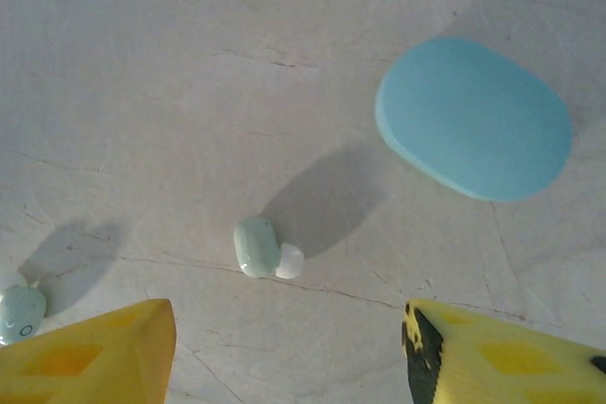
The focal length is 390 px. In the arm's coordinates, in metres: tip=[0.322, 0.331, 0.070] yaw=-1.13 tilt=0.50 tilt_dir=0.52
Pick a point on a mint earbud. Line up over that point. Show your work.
Mint earbud: at (265, 249)
Spot straight below the gripper: (294, 272)
Error right in the image: about -0.010 m
Error up in the image: about 0.008 m
Image right, in the arm's axes = (cos(yaw), sin(yaw)) = (cos(-1.13), sin(-1.13)) = (0.427, -0.904)
Image up, in the arm's axes = (-sin(yaw), cos(yaw)) = (0.904, 0.427)
Move = error right * image right + error up * image up = -0.010 * (0.427, -0.904) + 0.008 * (0.904, 0.427) = (0.003, 0.012) m
Target = tip + move = (0.322, 0.331) + (0.003, 0.012) = (0.325, 0.343) m
Length of the move = sqrt(0.003^2 + 0.012^2) = 0.012 m
Lined up before moving (within 0.02 m)? 0.012 < 0.02, so yes
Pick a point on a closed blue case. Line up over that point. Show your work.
Closed blue case: at (473, 120)
Spot straight below the gripper: (294, 272)
Error right in the image: about 0.056 m
Error up in the image: about 0.050 m
Image right, in the arm's axes = (cos(yaw), sin(yaw)) = (cos(-1.13), sin(-1.13)) = (0.427, -0.904)
Image up, in the arm's axes = (-sin(yaw), cos(yaw)) = (0.904, 0.427)
Move = error right * image right + error up * image up = 0.056 * (0.427, -0.904) + 0.050 * (0.904, 0.427) = (0.069, -0.029) m
Target = tip + move = (0.322, 0.331) + (0.069, -0.029) = (0.391, 0.302) m
Length of the move = sqrt(0.069^2 + (-0.029)^2) = 0.075 m
Lined up before moving (within 0.02 m)? 0.075 >= 0.02, so no
